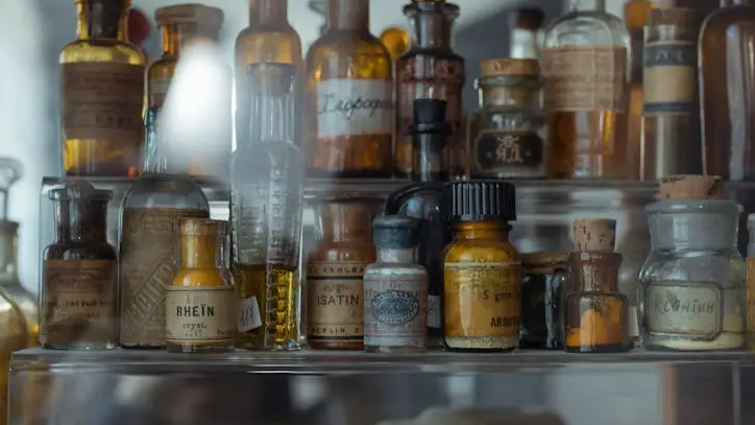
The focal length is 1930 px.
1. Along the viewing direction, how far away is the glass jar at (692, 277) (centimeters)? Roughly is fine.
92 cm
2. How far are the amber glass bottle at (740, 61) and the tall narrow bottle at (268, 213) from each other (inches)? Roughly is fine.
10 in
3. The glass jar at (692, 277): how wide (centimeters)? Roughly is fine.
5 cm
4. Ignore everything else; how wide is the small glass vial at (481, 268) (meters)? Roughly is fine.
0.04 m
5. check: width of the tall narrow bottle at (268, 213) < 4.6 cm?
yes
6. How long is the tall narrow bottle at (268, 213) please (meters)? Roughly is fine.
0.14 m
